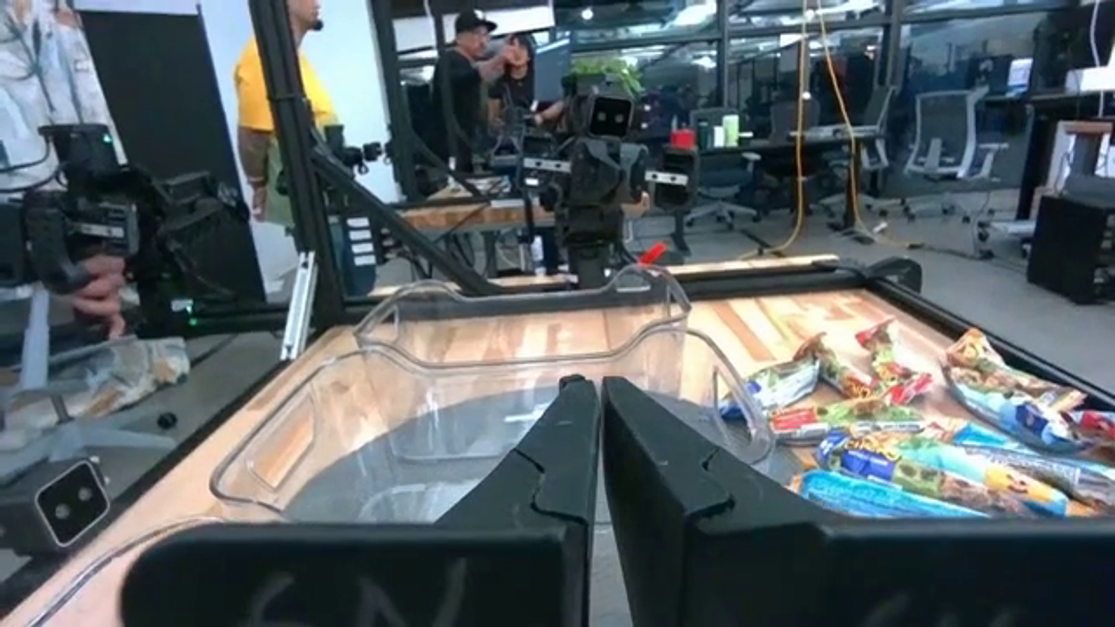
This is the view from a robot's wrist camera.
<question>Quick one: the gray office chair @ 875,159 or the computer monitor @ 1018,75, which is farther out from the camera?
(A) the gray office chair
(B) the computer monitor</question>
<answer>A</answer>
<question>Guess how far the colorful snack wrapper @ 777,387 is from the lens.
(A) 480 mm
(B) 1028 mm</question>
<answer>A</answer>
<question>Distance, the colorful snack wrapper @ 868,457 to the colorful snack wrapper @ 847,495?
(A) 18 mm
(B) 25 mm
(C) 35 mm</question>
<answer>C</answer>
